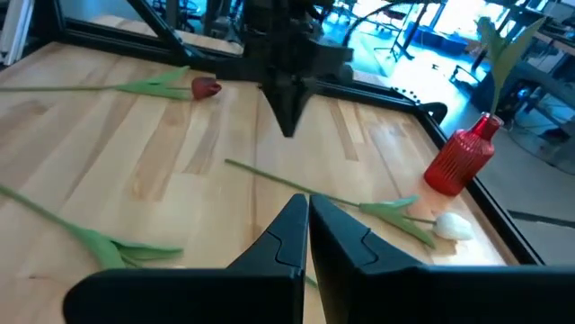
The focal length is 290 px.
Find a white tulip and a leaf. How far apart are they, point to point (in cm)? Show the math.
White tulip: at (452, 226), depth ~ 35.9 cm
Leaf: at (380, 211), depth ~ 37.5 cm
Offset across the image ~ 8.6 cm
Depth offset = 37.5 - 35.9 = 1.6 cm
Distance = sqrt(offset across the image**2 + depth offset**2) = sqrt(8.6**2 + 1.6**2) = 8.7 cm
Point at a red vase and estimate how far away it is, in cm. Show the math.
Position in the image: (468, 151)
Edge pixels: (434, 188), (497, 117)
Apparent size = sqrt((497 - 434)**2 + (188 - 117)**2) = 95 px
True size ~ 12.8 cm
Distance = focal length * true size / apparent size = 290 * 12.8 / 95 = 39.1 cm
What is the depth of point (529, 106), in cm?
305.0
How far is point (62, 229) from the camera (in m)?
0.265
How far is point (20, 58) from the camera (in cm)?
44.8
